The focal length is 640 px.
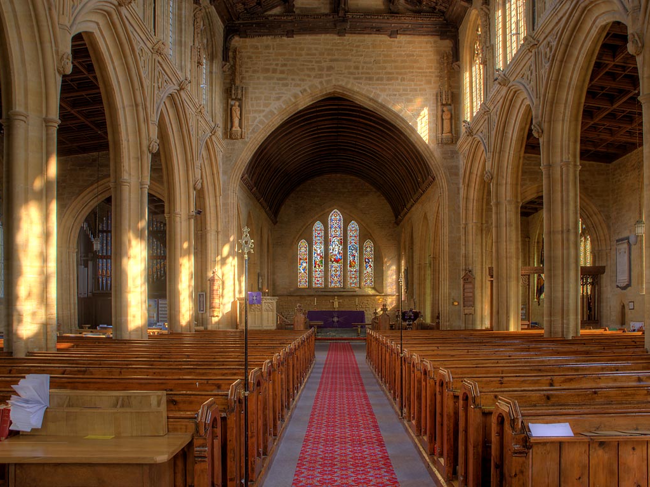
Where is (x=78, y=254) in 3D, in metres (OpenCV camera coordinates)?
(-9.02, 0.41, 23.39)

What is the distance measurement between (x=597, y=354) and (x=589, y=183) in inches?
557

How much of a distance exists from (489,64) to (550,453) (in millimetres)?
13778

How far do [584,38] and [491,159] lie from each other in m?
5.09

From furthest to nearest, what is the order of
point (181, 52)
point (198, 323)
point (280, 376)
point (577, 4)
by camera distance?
point (198, 323) > point (181, 52) > point (577, 4) > point (280, 376)

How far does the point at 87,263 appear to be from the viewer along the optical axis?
78.4 feet

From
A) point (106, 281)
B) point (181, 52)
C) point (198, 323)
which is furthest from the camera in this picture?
point (106, 281)

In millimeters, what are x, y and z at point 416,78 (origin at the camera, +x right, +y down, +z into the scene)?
(2802, -5049, 19447)

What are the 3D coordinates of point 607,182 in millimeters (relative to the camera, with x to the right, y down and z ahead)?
(8872, -1922, 19930)

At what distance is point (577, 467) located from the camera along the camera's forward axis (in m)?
3.28

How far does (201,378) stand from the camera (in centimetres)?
512

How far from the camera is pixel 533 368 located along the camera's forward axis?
5716mm

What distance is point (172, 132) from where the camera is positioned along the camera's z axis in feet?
46.9

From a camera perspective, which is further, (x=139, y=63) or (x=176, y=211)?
(x=176, y=211)

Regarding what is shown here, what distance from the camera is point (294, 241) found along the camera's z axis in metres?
32.6

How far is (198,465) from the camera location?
10.8 ft

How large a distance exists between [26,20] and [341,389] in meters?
7.00

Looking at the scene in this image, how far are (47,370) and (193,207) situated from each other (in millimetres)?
9825

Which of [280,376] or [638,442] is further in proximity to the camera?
[280,376]

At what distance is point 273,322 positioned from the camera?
2045cm

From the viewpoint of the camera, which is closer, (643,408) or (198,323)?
(643,408)

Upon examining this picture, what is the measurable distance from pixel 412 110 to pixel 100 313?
551 inches

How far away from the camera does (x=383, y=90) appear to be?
19.4 metres
